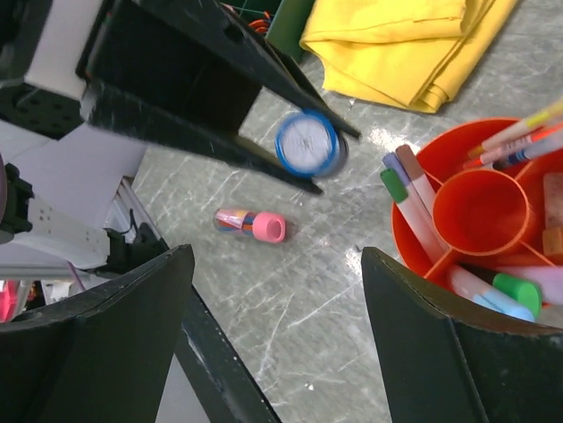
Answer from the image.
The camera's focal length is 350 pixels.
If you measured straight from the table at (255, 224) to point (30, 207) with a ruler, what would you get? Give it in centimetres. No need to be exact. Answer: 30 cm
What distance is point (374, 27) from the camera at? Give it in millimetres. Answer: 427 mm
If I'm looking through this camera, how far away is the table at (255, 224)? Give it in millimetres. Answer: 508 mm
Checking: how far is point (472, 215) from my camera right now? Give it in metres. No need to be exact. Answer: 0.33 m
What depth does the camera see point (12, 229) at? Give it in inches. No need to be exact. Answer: 17 in
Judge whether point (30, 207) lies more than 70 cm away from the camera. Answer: No
